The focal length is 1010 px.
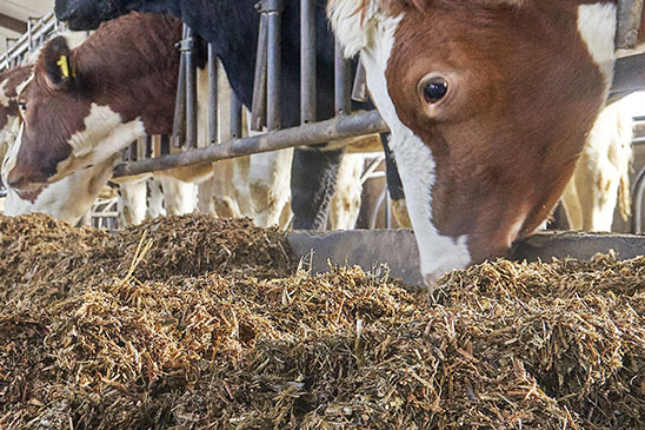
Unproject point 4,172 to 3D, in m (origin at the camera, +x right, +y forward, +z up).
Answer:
(-1.98, 6.18, 0.26)

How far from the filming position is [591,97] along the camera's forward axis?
2.01 metres

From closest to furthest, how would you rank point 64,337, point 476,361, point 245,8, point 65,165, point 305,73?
1. point 476,361
2. point 64,337
3. point 305,73
4. point 245,8
5. point 65,165

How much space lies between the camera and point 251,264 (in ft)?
8.93

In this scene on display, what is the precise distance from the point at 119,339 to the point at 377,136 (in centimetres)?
266

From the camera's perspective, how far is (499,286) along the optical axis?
1.67 m

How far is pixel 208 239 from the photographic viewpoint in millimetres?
2741

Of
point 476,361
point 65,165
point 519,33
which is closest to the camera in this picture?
point 476,361

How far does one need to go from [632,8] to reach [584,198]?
1.78 m

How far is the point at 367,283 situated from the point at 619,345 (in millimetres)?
726

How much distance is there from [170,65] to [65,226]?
1.60 m

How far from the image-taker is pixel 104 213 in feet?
34.5

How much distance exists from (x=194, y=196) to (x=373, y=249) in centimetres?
389

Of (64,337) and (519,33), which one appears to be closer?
(64,337)

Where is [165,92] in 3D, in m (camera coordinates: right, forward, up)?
(-0.81, 5.18, 0.63)

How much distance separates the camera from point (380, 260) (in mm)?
2583

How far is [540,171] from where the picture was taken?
79.9 inches

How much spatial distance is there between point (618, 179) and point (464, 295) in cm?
223

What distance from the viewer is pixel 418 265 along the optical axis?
2419mm

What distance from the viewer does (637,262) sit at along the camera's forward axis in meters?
1.73

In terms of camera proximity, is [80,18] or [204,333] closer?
[204,333]

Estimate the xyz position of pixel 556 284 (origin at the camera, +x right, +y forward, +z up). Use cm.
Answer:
(37, 167, -11)

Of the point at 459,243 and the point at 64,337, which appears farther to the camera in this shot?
the point at 459,243
